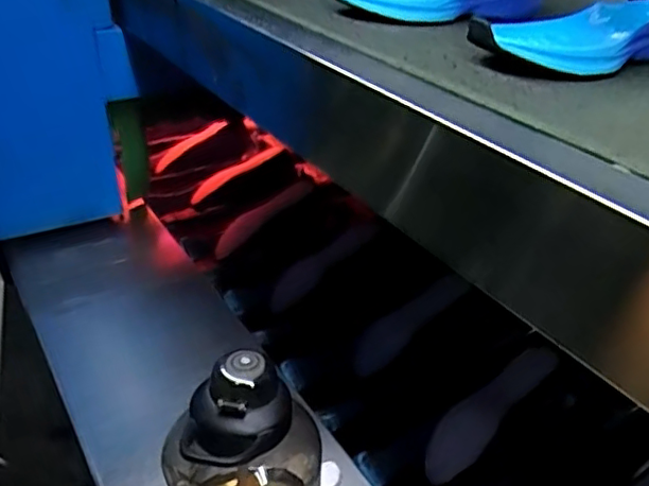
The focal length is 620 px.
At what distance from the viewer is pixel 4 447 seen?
1050 millimetres

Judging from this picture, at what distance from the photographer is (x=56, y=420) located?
42.07 inches

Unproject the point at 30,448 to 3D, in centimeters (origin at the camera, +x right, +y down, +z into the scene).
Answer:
(-48.9, 34.3, 106.6)

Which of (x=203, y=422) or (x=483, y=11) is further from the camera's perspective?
(x=483, y=11)

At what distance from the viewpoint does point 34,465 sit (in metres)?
1.075

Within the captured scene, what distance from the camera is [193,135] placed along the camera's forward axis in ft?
4.222

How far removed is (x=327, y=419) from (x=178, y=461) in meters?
0.291

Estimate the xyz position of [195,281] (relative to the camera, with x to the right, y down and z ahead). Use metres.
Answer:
(-0.191, 0.058, 0.947)

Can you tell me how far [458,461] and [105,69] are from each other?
0.728 m

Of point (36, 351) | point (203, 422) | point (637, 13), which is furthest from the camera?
point (36, 351)

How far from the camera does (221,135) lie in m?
1.300

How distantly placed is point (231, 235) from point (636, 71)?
68.8cm

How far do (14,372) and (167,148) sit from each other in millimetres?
503

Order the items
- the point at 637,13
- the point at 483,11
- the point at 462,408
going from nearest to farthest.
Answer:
the point at 637,13, the point at 483,11, the point at 462,408

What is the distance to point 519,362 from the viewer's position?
75.0cm

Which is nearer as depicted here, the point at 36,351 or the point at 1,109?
the point at 36,351

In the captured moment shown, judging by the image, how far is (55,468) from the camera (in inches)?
42.92

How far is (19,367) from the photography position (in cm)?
101.4

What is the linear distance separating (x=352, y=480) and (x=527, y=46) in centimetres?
44.3

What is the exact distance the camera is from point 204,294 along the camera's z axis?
3.022 ft

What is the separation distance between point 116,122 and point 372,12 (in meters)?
0.487

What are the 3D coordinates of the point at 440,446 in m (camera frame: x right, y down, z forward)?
(0.136, 0.239, 0.717)

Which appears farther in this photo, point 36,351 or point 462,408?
point 36,351
